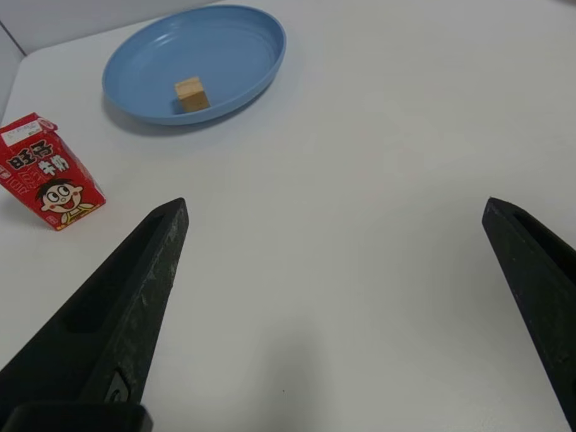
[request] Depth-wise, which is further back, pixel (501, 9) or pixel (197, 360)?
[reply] pixel (501, 9)
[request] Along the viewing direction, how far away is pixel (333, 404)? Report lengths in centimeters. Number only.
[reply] 23.7
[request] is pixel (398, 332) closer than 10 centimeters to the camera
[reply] no
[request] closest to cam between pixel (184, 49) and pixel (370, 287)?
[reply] pixel (370, 287)
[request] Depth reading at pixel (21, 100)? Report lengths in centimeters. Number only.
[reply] 48.9
